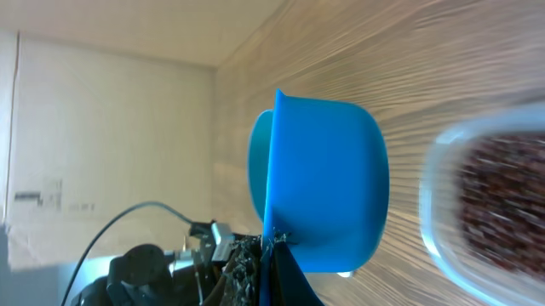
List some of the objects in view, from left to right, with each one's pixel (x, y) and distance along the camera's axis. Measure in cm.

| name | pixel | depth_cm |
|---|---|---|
| clear plastic container | [441, 234] | 20.0 |
| dark brown beans | [501, 179] | 18.1 |

